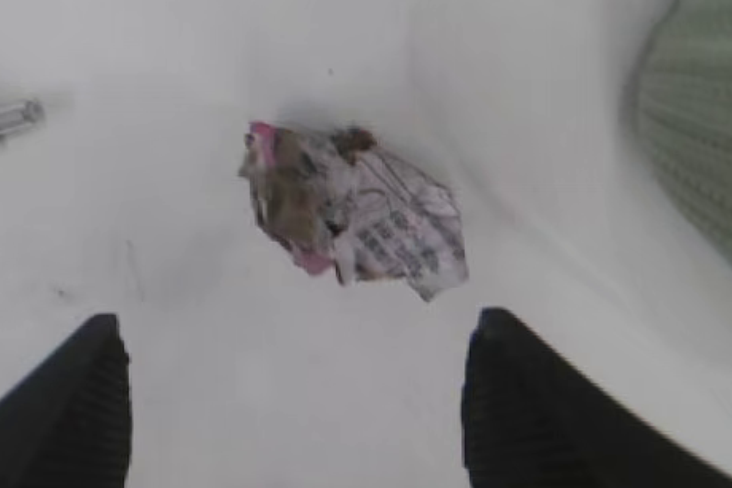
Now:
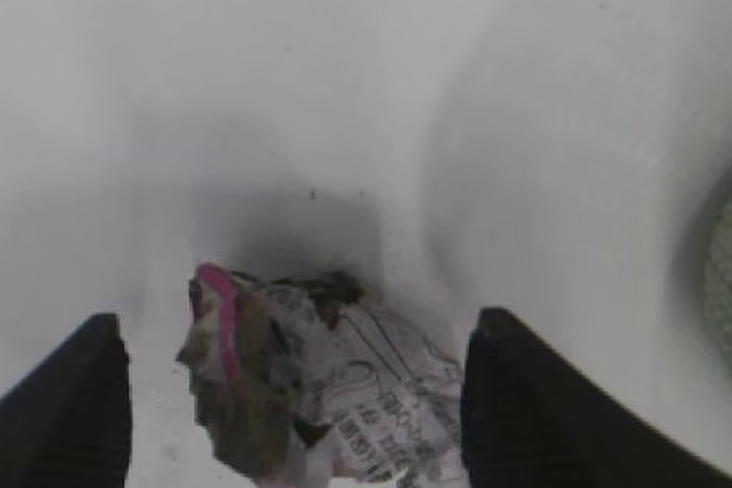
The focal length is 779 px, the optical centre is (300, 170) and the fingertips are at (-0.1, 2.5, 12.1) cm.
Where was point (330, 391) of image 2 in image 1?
[354, 211]
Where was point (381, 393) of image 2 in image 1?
[391, 212]
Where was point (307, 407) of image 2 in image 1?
[337, 219]
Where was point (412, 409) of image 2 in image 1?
[417, 224]
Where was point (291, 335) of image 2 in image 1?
[318, 165]
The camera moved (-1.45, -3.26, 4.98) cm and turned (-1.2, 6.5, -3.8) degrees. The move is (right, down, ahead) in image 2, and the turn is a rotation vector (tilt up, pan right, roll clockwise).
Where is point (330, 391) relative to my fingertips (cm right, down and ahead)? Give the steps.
In image 1: (354, 211)
Lens distortion: small
With the camera's turn undone = (354, 211) rotated by (1.2, -6.5, 3.8) degrees = (263, 195)
Shift in y = 195 − 391 = -196 px
Pixels from centre = 195 − 170 = 25 px
Depth = (focal length × move down − pixels from centre × move ahead) / shift = (779 × (-3.26) − 25 × 4.98) / (-196) = (-2539.54 − 124.5) / (-196) = -2664.04 / (-196) = 13.6 cm
Right of the camera = (x − centre x) × depth / focal length = (330 − 300) × 13.6 / 779 = 0.5 cm
Down from the camera = (y − centre y) × depth / focal length = (391 − 170) × 13.6 / 779 = 3.9 cm
Offset = (right, down, depth) − fingertips = (0.5, 3.9, 13.6) − (-0.1, 2.5, 12.1) = (0.6, 1.4, 1.5) cm
Between the fingers? no
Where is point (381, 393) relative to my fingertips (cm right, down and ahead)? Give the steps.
In image 1: (391, 212)
Lens distortion: small
With the camera's turn undone = (391, 212) rotated by (1.2, -6.5, 3.8) degrees = (300, 198)
Shift in y = 198 − 393 = -195 px
Pixels from centre = 198 − 170 = 28 px
Depth = (focal length × move down − pixels from centre × move ahead) / shift = (779 × (-3.26) − 28 × 4.98) / (-195) = (-2539.54 − 139.44) / (-195) = -2678.98 / (-195) = 13.7 cm
Right of the camera = (x − centre x) × depth / focal length = (381 − 300) × 13.7 / 779 = 1.4 cm
Down from the camera = (y − centre y) × depth / focal length = (393 − 170) × 13.7 / 779 = 3.9 cm
Offset = (right, down, depth) − fingertips = (1.4, 3.9, 13.7) − (-0.1, 2.5, 12.1) = (1.5, 1.4, 1.6) cm
Between the fingers? no
